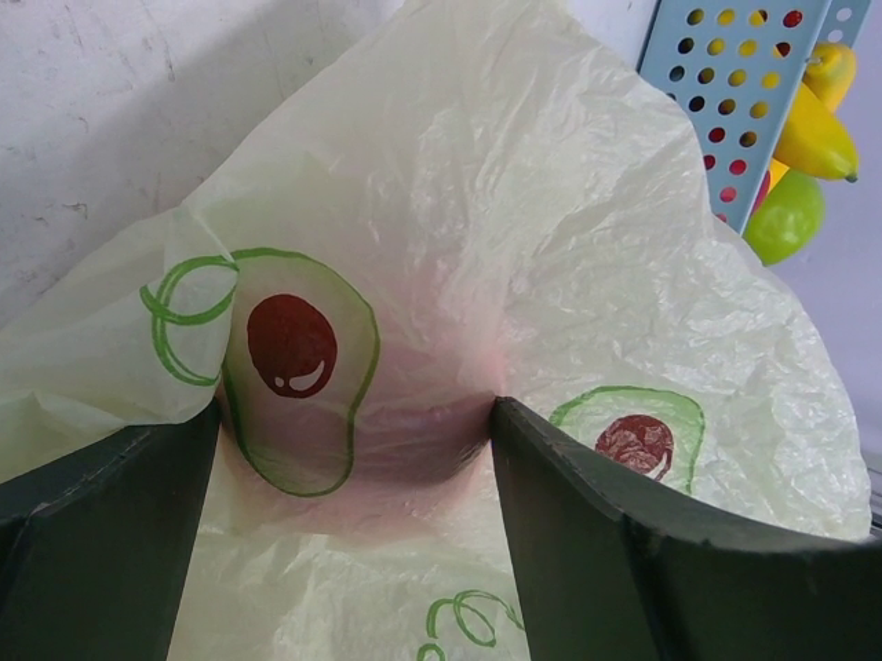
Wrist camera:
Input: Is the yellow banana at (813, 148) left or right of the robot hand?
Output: Right.
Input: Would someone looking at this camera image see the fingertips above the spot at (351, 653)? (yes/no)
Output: Yes.
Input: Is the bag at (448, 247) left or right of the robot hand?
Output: Right.
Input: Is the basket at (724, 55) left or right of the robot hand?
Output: Right.
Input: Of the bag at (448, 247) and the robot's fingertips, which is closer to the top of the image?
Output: The bag at (448, 247).
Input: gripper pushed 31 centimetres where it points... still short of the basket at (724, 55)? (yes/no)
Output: No.
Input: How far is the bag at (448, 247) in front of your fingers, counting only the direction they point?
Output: Approximately 0.012 metres.
